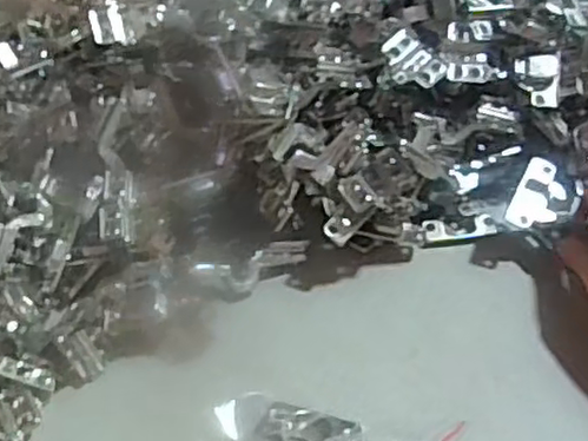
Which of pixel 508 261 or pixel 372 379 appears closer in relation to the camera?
pixel 372 379

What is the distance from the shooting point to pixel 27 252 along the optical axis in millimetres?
597

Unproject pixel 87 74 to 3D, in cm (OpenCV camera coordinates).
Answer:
(-17.1, -12.1, 65.6)

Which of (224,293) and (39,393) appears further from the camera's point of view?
(224,293)

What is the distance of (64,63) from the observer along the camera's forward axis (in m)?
0.694

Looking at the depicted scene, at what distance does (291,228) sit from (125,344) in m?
0.152

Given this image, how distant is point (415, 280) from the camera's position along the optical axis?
0.588m

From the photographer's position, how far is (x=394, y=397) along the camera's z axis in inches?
20.08

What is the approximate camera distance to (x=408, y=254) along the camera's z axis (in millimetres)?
618

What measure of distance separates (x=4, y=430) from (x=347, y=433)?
0.207 m

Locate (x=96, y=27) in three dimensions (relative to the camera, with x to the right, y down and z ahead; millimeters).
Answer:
(-149, -145, 595)

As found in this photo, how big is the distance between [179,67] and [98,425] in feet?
0.918

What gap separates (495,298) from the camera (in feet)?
1.883

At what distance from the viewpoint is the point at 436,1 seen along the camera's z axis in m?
0.618

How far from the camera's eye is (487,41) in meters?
0.592

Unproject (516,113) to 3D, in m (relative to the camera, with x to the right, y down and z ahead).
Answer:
(0.178, -0.085, 0.627)

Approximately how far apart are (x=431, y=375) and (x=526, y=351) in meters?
0.072

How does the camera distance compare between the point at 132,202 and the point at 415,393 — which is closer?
the point at 415,393

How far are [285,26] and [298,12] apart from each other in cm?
1.5

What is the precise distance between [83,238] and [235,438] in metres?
0.187

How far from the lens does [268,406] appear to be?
0.500 m
